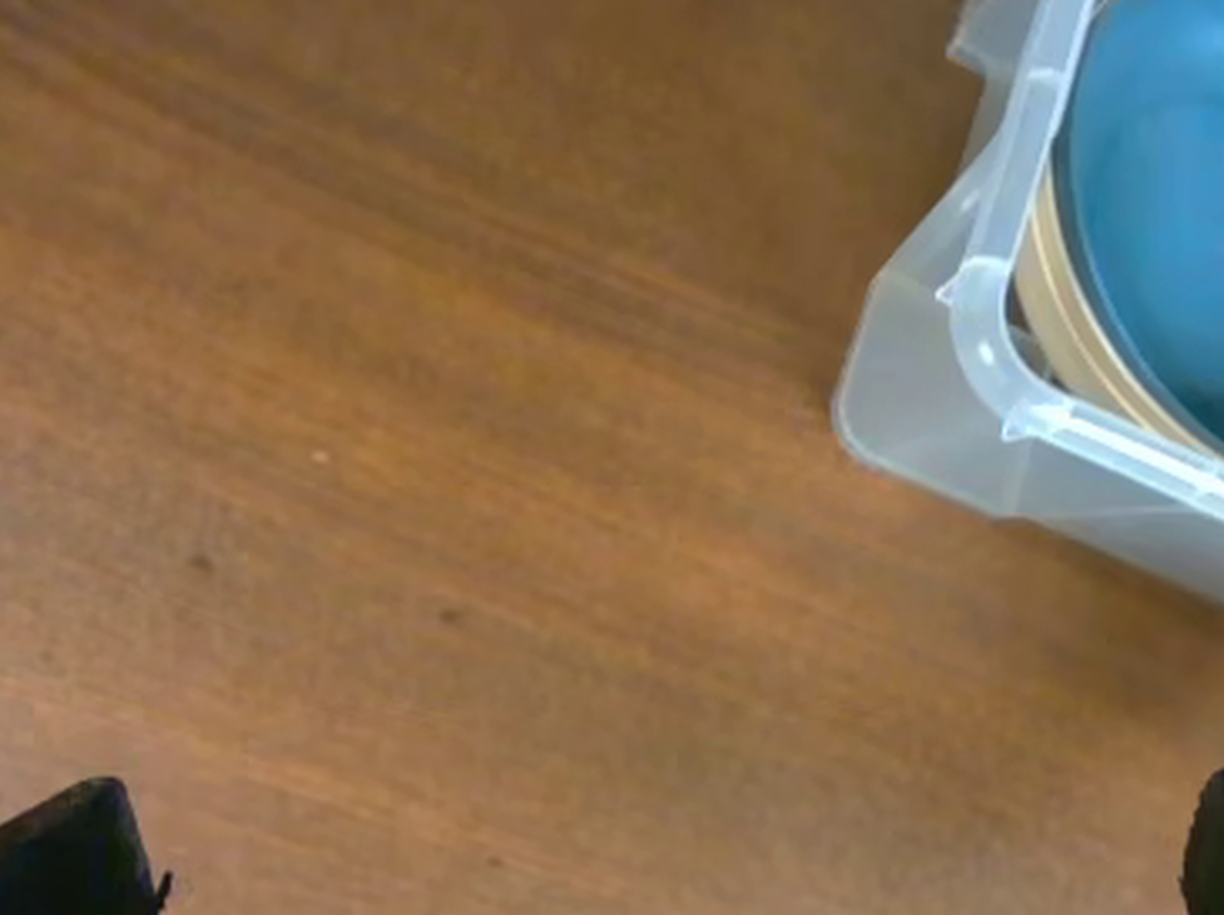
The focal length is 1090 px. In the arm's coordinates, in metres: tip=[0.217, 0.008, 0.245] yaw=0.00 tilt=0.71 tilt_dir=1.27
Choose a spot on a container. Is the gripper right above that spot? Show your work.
Container: at (950, 413)
Going straight down, the gripper lands at: (469, 724)
Offset right in the picture: about 0.128 m
Offset up in the picture: about 0.091 m
Picture right, in the arm's axes = (cos(yaw), sin(yaw)) = (cos(0.00), sin(0.00)) = (1.000, 0.000)
Picture up, in the arm's axes = (-sin(yaw), cos(yaw)) = (0.000, 1.000)
Move = offset right * picture right + offset up * picture up = 0.128 * (1.000, 0.000) + 0.091 * (0.000, 1.000) = (0.128, 0.091) m
New position = tip + move = (0.217, 0.008) + (0.128, 0.091) = (0.345, 0.099) m
Distance to move = sqrt(0.128^2 + 0.091^2) = 0.157 m
Lined up (within 0.02 m)? 0.157 >= 0.02, so no
